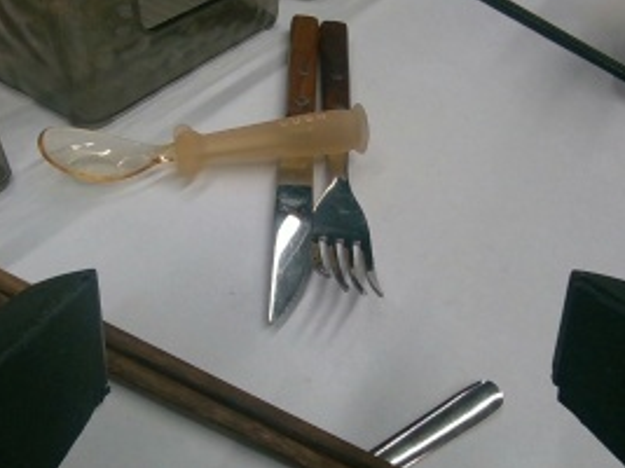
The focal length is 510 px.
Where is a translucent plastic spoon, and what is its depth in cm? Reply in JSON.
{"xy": [101, 157], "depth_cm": 20.5}
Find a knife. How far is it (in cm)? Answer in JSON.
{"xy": [296, 169], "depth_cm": 21.0}
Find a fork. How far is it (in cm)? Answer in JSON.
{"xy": [340, 228], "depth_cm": 19.5}
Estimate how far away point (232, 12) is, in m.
0.26
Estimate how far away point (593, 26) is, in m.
0.35
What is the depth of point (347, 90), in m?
0.25
